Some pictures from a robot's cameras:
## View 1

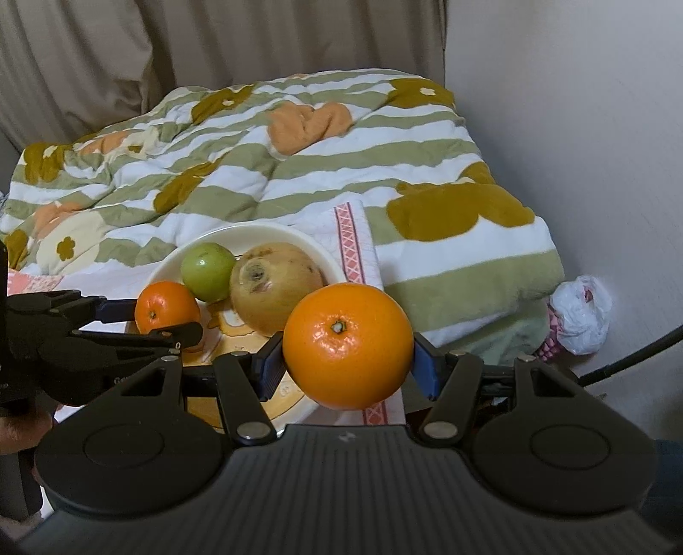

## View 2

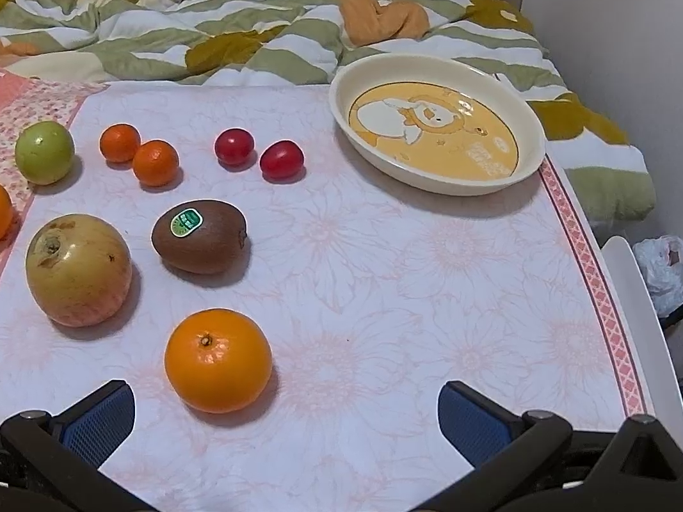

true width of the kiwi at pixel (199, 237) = 61 millimeters
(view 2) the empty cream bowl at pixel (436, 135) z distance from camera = 408 millimeters
